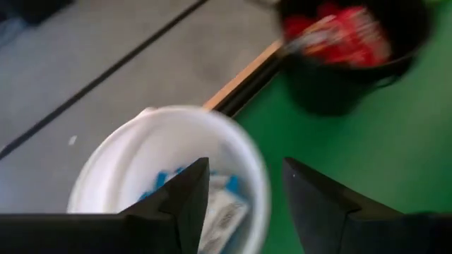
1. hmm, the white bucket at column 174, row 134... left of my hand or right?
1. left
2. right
1
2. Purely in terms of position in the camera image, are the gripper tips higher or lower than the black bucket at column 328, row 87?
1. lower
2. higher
1
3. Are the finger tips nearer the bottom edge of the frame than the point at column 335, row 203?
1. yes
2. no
2
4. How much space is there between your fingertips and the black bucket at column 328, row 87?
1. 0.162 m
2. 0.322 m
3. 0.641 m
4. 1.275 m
1
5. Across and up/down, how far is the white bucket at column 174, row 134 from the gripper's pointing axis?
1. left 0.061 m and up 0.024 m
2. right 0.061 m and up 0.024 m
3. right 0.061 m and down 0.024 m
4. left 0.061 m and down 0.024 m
4
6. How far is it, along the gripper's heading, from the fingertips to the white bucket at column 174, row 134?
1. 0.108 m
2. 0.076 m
1
